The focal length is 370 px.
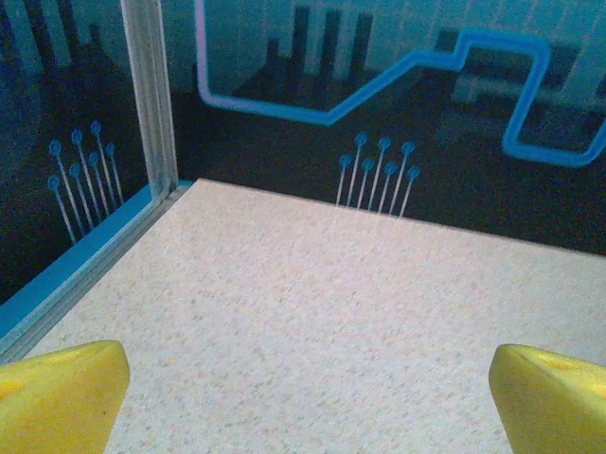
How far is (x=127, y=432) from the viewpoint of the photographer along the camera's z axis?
0.309 meters

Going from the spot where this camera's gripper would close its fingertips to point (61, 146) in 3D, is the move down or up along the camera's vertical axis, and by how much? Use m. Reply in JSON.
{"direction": "up", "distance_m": 0.134}

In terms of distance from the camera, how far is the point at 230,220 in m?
0.576

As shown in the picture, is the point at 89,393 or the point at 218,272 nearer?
the point at 89,393

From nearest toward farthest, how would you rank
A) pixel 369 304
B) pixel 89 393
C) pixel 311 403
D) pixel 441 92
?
pixel 89 393 < pixel 311 403 < pixel 369 304 < pixel 441 92

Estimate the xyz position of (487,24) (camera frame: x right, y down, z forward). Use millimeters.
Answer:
(235, -258, 465)

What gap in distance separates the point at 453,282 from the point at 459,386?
16.5cm

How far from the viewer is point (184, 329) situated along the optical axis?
40.0cm

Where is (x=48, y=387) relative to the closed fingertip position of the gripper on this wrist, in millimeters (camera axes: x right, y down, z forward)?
(-48, -5, -26)

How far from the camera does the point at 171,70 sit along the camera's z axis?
582mm

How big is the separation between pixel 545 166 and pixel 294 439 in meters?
0.508

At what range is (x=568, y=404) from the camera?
0.218 ft

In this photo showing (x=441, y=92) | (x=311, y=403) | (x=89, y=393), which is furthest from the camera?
(x=441, y=92)

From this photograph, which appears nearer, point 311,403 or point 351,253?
point 311,403

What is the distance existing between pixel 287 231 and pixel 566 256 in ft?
1.473

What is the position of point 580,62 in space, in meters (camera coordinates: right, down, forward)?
(0.355, -0.209, 0.466)

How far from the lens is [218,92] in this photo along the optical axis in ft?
1.920

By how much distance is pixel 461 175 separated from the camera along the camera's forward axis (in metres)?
0.574

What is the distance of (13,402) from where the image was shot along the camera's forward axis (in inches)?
2.44

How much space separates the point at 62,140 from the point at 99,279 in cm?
18.0

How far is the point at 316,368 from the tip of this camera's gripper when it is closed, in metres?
0.306

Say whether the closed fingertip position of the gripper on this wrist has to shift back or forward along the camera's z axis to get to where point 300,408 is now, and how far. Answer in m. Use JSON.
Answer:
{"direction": "forward", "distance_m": 0.248}

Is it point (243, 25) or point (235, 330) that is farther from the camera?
point (243, 25)

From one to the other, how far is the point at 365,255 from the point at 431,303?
11.4cm

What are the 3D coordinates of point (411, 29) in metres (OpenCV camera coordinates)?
(0.144, -0.262, 0.486)

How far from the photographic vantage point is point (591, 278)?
0.545m

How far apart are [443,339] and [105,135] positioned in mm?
529
